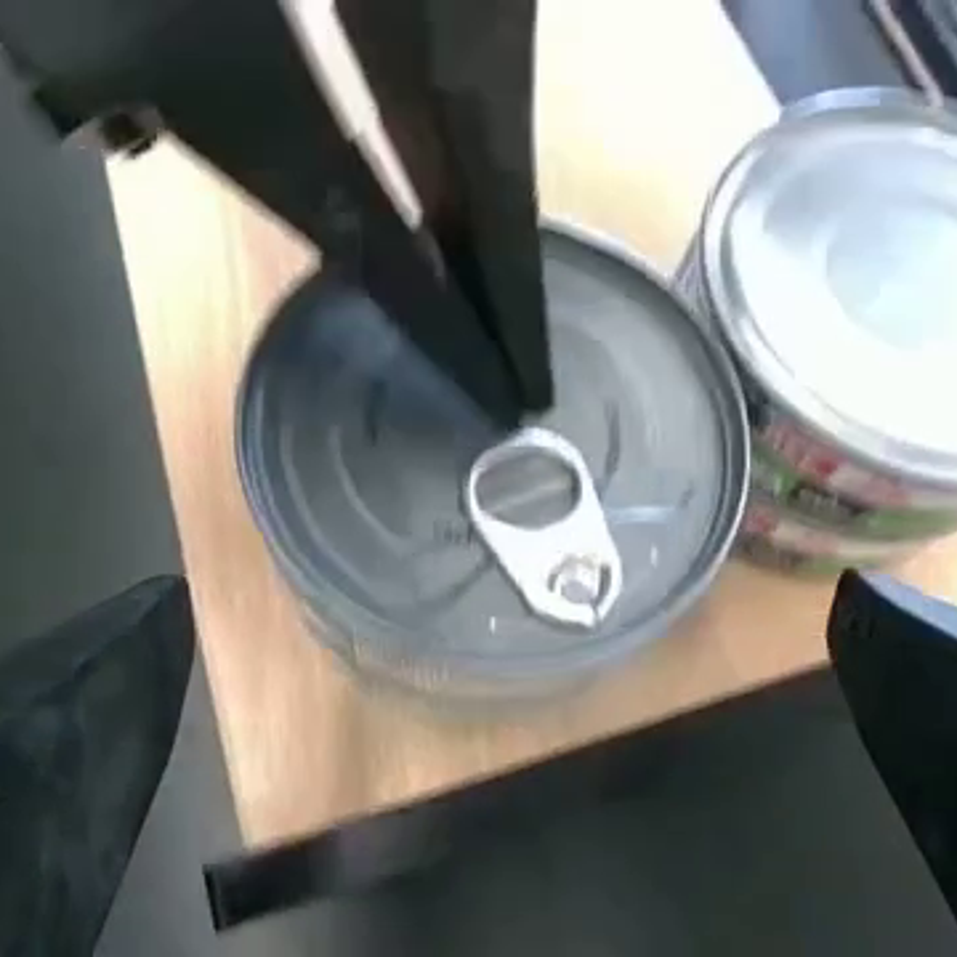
Sweeping left in the camera image, does the gripper travel toward or away from the silver lid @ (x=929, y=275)?

away from

If this photo were printed and then turned round through a full circle, which side would the silver lid be on, left or right?

right

